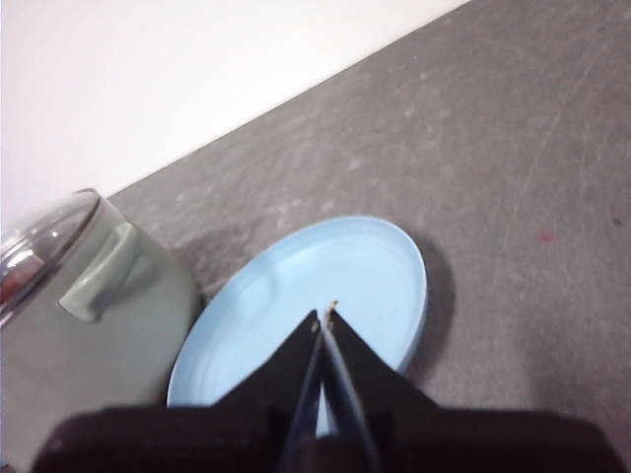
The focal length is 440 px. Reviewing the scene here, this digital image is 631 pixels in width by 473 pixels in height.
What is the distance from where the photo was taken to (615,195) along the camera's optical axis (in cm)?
26.2

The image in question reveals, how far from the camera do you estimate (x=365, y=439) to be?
73 millimetres

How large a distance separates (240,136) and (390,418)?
0.772 meters

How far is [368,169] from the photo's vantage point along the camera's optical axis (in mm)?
448

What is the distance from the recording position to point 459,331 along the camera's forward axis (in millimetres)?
253

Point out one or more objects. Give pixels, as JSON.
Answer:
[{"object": "blue plate", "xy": [306, 305]}]

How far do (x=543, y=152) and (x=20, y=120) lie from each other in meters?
0.993

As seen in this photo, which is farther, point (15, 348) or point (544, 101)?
point (544, 101)

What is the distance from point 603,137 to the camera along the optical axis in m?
0.300

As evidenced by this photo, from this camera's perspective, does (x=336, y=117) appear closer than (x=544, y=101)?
No

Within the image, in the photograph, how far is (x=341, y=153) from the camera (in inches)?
20.13

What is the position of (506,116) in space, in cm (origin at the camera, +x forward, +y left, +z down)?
(38.0, -15.5, -10.1)

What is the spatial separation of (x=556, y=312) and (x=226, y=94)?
715 mm

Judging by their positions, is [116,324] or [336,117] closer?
[116,324]

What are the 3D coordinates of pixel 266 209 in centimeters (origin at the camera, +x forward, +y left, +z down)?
(51.2, 6.6, -3.0)

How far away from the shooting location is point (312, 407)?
106 mm

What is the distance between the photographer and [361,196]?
418 millimetres

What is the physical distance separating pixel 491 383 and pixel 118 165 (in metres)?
0.932
